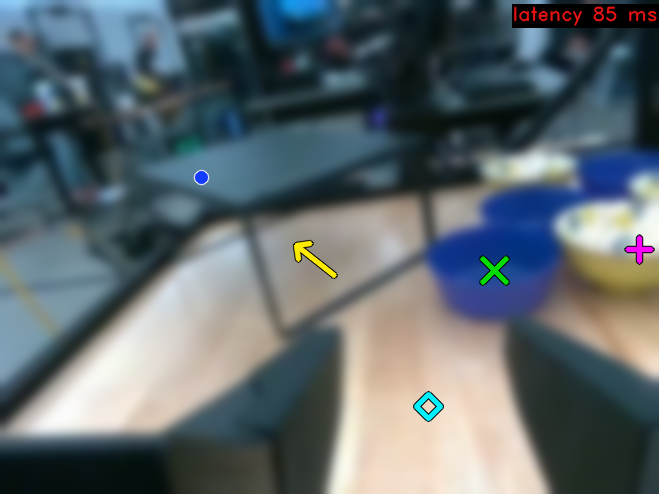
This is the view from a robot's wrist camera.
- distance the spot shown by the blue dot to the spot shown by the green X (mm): 309
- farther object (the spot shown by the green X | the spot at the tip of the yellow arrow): spot at the tip of the yellow arrow
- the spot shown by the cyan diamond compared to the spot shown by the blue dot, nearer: spot shown by the cyan diamond
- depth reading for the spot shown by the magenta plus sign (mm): 398
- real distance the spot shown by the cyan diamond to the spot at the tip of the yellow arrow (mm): 369
